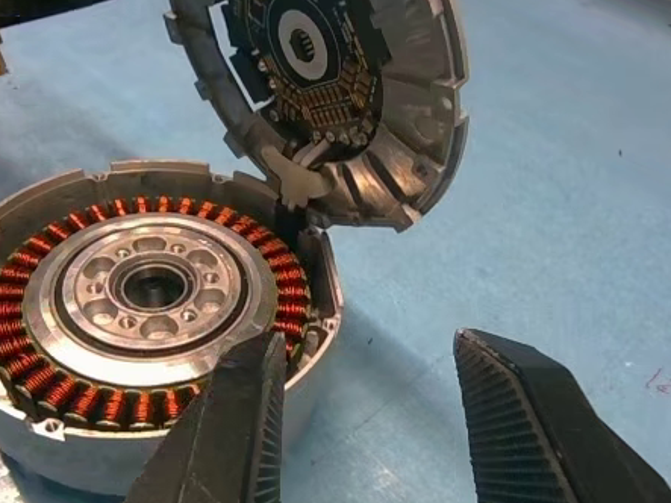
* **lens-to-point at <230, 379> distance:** 80 mm
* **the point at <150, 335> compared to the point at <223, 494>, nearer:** The point at <223, 494>
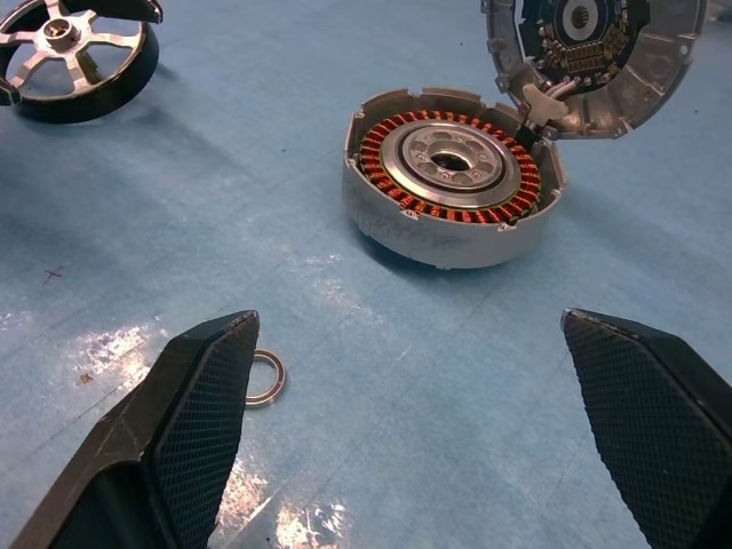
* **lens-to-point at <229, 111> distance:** 250 mm
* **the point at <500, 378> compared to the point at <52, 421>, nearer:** The point at <52, 421>
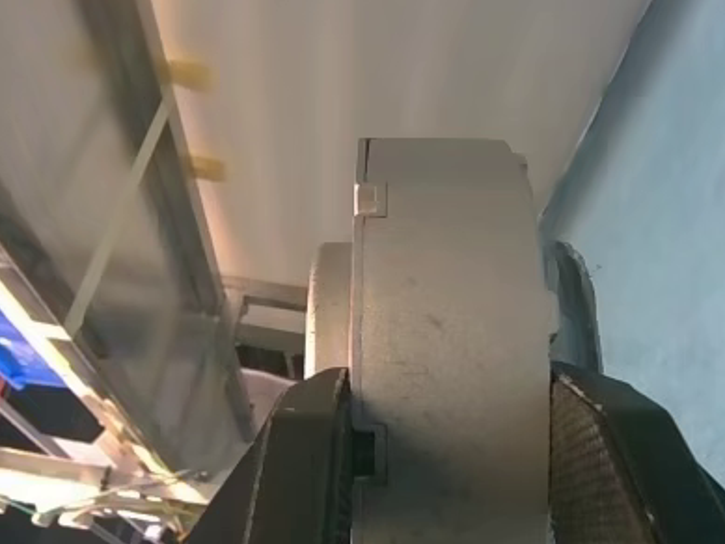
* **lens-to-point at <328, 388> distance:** 87 mm
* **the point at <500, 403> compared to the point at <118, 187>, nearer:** The point at <500, 403>
